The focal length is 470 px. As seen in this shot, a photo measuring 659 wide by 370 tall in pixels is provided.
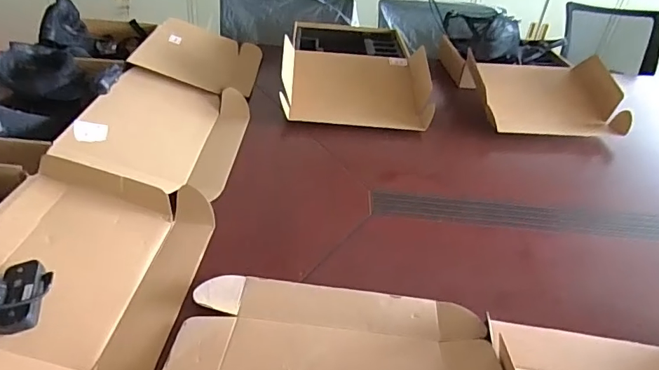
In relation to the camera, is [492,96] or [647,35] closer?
[492,96]

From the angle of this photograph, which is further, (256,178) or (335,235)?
(256,178)

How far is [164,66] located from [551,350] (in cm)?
112.2

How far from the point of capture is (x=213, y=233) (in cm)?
85.6

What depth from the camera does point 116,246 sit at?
0.795 metres

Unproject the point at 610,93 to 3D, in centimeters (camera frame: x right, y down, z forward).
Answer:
(77.4, -25.1, 128.6)

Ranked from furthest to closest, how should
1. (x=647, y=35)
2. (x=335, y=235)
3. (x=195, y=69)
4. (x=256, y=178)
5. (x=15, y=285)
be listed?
1. (x=647, y=35)
2. (x=195, y=69)
3. (x=256, y=178)
4. (x=335, y=235)
5. (x=15, y=285)

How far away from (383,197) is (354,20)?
0.917 m

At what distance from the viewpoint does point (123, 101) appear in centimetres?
109.0

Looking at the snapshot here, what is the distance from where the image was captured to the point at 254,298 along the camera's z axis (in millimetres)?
738

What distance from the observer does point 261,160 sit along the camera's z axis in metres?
1.058

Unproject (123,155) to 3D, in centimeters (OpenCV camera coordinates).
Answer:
(-42.3, -6.0, 96.2)

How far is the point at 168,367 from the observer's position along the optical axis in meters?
0.626

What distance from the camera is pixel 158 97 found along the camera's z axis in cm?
116.1

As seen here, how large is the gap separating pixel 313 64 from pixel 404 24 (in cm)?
51.9

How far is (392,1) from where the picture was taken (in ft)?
5.557

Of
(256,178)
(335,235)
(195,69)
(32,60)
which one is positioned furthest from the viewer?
(195,69)

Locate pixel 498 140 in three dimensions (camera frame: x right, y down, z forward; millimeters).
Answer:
(462, -121, 1276)

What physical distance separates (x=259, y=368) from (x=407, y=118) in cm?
79.6

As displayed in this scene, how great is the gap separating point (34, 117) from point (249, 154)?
18.28 inches

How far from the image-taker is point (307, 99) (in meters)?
1.235

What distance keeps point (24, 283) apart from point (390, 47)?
1232 millimetres
